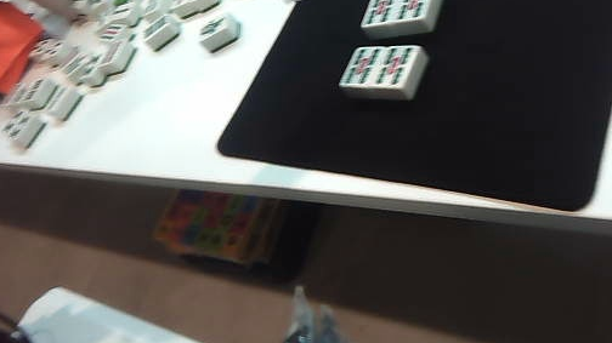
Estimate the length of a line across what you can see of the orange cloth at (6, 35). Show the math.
True size: about 16.1 cm
Opposite edges: (6, 3), (6, 92)
Size in the image = 92 - 3 = 89 px
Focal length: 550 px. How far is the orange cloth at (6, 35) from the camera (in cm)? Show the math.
Depth = focal length * true size / size in the image = 550 * 16.1 / 89 = 99.5 cm
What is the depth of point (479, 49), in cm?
44.5
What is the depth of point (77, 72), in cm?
80.7
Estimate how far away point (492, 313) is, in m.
1.167
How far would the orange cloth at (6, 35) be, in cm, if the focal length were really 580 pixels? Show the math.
Depth = focal length * true size / size in the image = 580 * 16.1 / 89 = 104.9 cm
